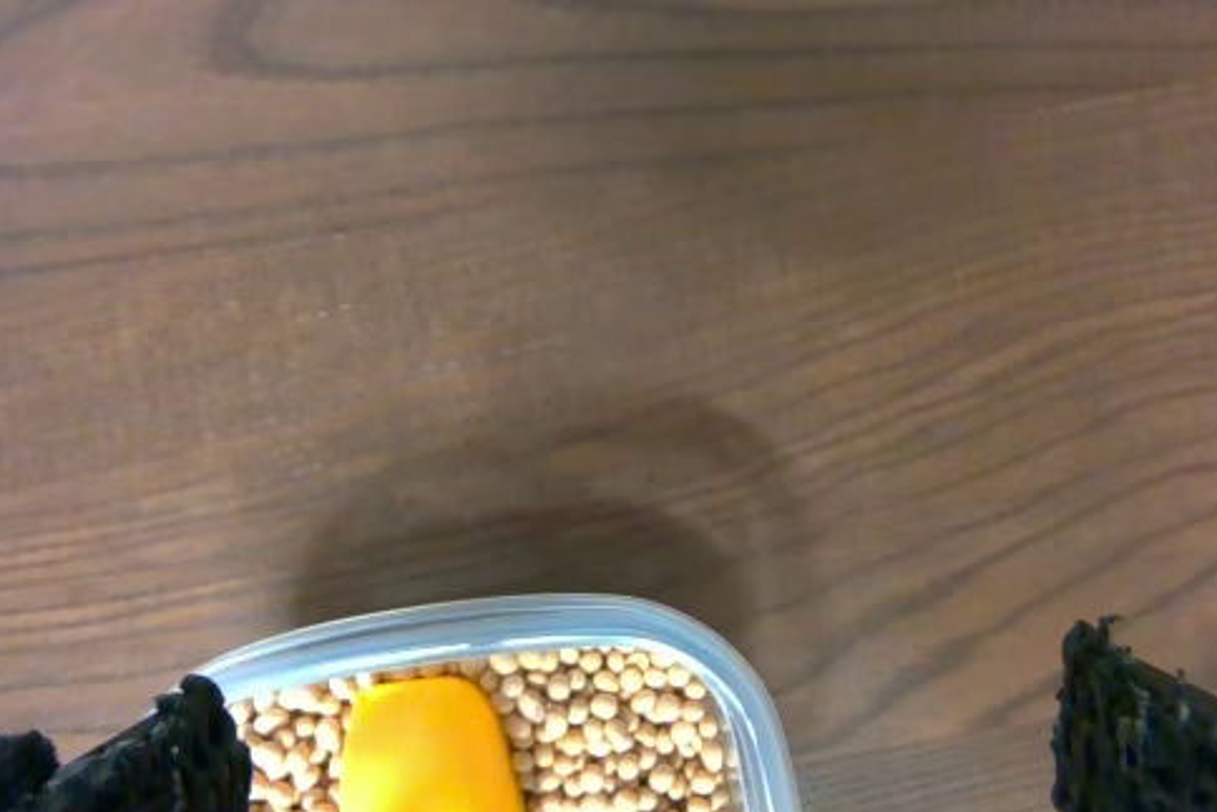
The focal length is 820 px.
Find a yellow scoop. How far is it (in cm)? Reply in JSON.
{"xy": [433, 805], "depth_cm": 17.9}
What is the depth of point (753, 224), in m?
0.257
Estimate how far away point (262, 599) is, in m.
0.258
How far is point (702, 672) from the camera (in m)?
0.187
